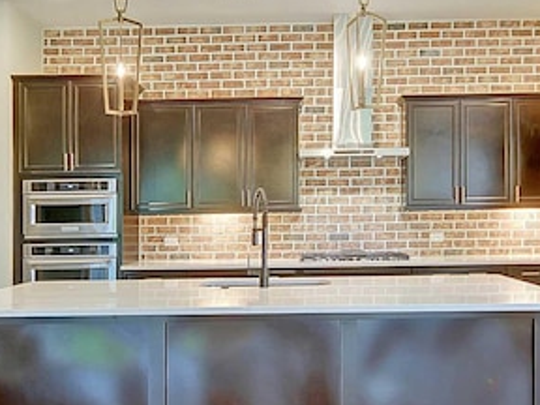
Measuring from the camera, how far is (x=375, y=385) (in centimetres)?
308

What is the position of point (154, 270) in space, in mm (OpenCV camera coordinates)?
(-922, 551, 5233)

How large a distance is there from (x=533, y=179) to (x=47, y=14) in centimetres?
438

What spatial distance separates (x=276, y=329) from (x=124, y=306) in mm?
726

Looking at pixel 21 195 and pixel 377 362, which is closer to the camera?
pixel 377 362

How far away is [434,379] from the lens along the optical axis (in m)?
3.07

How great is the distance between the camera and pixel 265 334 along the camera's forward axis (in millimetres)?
3111

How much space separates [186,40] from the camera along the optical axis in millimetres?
5987

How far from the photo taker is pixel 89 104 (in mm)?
5271

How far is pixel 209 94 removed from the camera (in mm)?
5934

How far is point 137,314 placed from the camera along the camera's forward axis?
2.85 meters

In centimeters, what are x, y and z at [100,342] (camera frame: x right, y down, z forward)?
(-81, 67, 311)

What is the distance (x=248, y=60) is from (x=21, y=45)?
1.93m

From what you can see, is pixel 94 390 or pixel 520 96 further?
pixel 520 96

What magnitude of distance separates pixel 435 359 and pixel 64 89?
3681mm

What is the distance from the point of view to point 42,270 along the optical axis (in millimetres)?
5105

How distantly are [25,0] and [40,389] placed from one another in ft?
11.3

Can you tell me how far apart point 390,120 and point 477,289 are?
281 cm

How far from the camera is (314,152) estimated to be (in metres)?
5.35

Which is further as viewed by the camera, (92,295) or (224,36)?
(224,36)

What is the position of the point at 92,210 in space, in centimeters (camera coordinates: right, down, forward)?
(-139, 7, 517)
